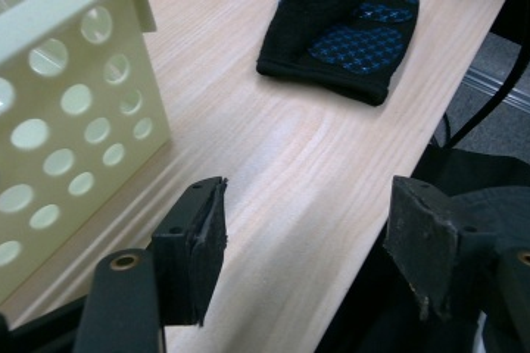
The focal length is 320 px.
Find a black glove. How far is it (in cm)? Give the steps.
Pixel: (336, 43)
Endpoints: (274, 19), (403, 55)
Apparent size = √((403 − 274)² + (55 − 19)²) = 134 px
Real size ≈ 7.4 cm
Depth = focal length × real size ÷ apparent size = 320 × 7.4 ÷ 134 = 17.7 cm
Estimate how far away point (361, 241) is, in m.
0.133
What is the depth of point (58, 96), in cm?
8.4
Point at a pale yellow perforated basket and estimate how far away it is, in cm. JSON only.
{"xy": [68, 122], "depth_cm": 9.2}
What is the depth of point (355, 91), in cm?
16.9
